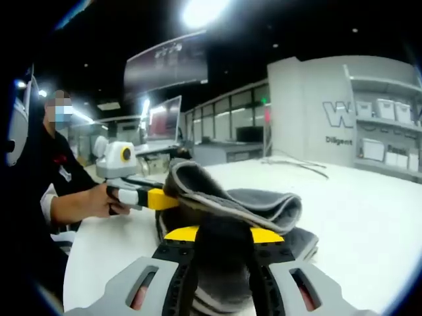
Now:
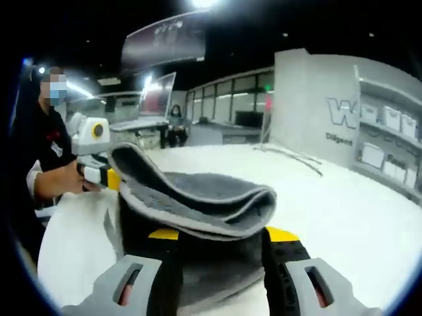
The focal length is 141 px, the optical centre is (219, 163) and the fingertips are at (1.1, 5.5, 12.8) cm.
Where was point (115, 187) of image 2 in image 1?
[158, 207]
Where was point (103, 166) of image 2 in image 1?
[139, 188]
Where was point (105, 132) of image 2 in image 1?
[132, 156]
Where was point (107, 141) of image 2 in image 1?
[134, 165]
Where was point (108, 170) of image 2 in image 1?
[149, 191]
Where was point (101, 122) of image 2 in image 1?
[128, 146]
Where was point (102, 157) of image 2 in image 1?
[131, 179]
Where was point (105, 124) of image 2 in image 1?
[132, 148]
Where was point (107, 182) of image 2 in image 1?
[147, 202]
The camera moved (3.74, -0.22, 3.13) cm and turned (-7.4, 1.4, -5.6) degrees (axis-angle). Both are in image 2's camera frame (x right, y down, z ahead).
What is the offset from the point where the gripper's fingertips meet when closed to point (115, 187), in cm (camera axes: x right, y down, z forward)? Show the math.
Match in image 1: (158, 207)
Lens distortion: too large to triangulate
Estimated depth ≈ 14.5 cm
Right of the camera ≈ -13.5 cm
Down from the camera ≈ 3.1 cm
From the fingertips = (right, down, depth) - fingertips = (-13.5, 3.1, 14.5) - (1.1, 5.5, 12.8) = (-14.6, -2.4, 1.7) cm
Would closing now pinch that exact spot? no
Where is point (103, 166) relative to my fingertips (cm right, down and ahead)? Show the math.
Match in image 1: (139, 188)
Lens distortion: too large to triangulate
Estimated depth ≈ 15.0 cm
Right of the camera ≈ -16.6 cm
Down from the camera ≈ 0.3 cm
From the fingertips = (right, down, depth) - fingertips = (-16.6, 0.3, 15.0) - (1.1, 5.5, 12.8) = (-17.7, -5.2, 2.2) cm
Would closing now pinch that exact spot? no
